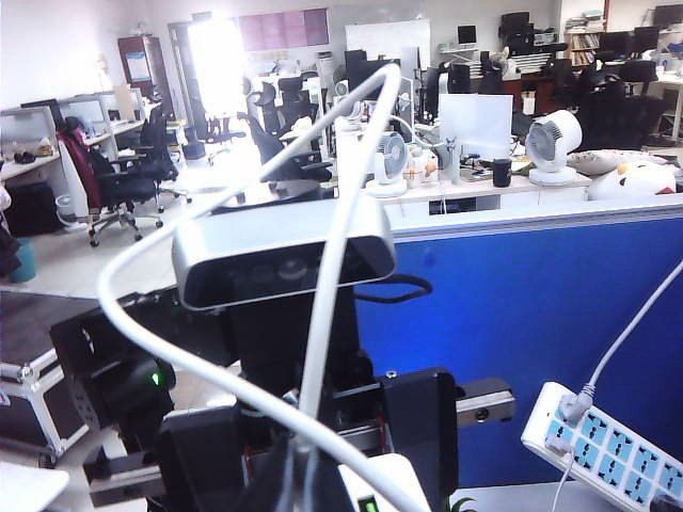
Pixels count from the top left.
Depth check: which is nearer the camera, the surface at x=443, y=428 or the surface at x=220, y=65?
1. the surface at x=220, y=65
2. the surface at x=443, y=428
2
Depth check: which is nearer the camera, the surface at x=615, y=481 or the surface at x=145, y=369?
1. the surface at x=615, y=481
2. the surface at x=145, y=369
2
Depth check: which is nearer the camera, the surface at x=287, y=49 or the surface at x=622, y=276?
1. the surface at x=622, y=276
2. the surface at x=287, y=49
1
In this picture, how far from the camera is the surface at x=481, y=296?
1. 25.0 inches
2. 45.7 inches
1
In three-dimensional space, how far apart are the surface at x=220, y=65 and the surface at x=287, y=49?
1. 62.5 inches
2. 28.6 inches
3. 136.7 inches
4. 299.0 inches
2
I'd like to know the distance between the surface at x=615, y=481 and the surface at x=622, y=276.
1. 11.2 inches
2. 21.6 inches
1
